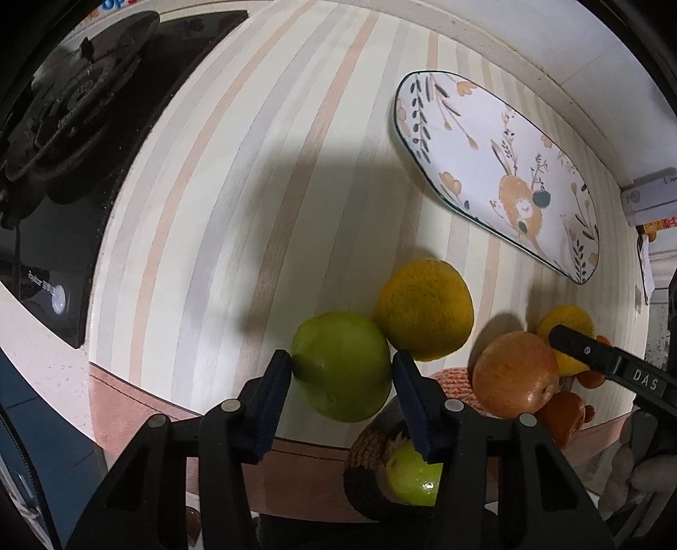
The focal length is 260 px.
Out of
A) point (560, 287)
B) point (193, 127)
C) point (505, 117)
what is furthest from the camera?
point (560, 287)

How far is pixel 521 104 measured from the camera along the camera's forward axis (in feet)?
0.703

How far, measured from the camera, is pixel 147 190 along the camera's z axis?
0.145 m

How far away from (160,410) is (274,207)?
167 mm

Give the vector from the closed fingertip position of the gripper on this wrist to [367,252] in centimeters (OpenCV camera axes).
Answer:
(1.8, -5.8, 3.9)

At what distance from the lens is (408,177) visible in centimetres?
17.7

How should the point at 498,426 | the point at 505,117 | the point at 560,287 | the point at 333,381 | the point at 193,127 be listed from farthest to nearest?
the point at 560,287 → the point at 505,117 → the point at 193,127 → the point at 333,381 → the point at 498,426

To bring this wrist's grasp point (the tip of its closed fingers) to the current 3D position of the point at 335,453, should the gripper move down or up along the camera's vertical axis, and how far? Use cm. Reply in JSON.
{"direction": "down", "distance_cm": 8.4}

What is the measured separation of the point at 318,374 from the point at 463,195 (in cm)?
16.2

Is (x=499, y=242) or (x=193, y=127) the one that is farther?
(x=499, y=242)

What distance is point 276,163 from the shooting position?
0.162 m

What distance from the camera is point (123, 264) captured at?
0.140 m

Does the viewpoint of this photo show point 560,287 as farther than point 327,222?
Yes

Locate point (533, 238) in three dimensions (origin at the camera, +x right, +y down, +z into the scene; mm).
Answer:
(174, -45, 184)

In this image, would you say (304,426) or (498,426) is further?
(304,426)

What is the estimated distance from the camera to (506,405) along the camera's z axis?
0.438 ft

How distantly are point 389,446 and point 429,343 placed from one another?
0.099 meters

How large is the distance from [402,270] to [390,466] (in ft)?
0.417

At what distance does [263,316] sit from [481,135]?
9.48 inches

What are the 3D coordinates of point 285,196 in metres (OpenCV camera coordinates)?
(-0.036, -0.061, 0.162)

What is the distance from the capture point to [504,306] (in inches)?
7.35

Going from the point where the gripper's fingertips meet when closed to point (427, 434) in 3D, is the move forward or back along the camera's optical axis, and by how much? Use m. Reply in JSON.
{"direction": "back", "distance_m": 0.065}

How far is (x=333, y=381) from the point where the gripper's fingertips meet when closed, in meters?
0.024

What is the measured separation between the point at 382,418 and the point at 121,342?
200mm

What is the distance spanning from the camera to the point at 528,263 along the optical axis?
0.636 feet

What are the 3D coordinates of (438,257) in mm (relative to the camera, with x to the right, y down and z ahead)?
(71, -21, 177)

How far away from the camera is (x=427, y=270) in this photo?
0.429ft
